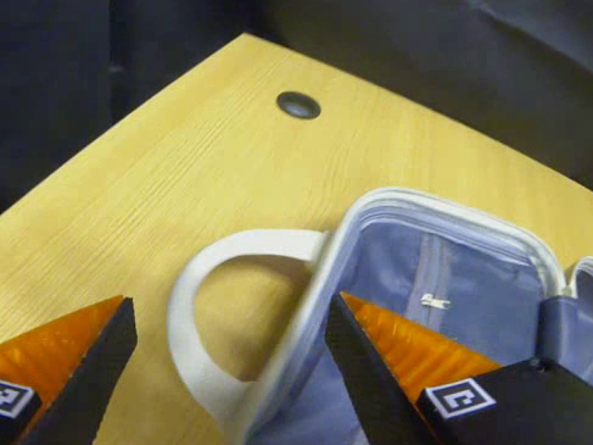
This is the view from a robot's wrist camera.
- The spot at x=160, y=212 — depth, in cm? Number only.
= 25.9
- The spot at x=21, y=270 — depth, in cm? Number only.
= 19.5
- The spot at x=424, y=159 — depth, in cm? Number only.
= 41.2
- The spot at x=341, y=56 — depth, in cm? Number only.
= 47.7
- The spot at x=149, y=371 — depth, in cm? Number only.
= 19.2
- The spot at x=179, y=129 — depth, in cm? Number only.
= 31.9
